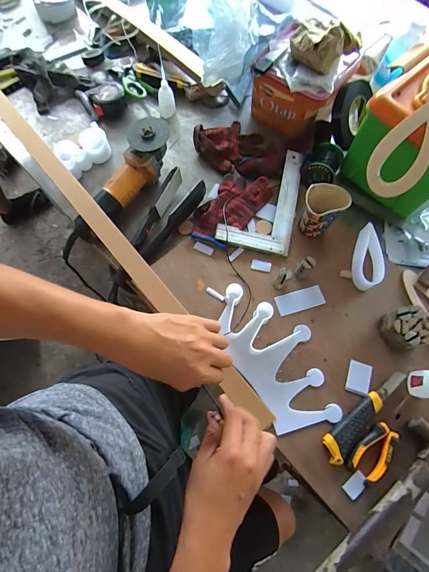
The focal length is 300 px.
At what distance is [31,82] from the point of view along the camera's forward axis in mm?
745

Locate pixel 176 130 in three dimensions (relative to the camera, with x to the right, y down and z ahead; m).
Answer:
(-0.092, -0.379, 0.735)

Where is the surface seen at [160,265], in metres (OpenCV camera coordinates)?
(-0.107, -0.041, 0.593)

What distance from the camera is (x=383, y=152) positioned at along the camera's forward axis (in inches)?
19.73

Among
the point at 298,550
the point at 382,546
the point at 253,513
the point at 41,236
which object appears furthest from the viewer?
the point at 41,236

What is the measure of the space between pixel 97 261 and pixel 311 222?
114.7 cm

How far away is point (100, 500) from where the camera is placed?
12.83 inches

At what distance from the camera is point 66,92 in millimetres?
754

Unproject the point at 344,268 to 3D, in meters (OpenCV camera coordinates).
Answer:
(0.264, -0.035, 0.605)

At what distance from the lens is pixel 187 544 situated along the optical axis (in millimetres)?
300

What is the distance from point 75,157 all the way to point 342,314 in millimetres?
649

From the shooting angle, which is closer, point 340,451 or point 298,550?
point 340,451

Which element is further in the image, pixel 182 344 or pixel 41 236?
pixel 41 236

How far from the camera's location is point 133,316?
1.104ft

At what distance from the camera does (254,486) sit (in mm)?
334

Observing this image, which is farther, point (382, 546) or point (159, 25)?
point (159, 25)

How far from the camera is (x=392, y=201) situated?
640mm

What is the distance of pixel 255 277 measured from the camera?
59.2cm

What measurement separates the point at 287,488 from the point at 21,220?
5.339ft

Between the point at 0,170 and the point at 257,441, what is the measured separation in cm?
127.6

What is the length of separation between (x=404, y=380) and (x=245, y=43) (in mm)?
696

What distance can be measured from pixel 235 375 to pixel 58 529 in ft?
1.047

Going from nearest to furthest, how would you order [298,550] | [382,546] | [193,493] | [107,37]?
[193,493] < [382,546] < [107,37] < [298,550]
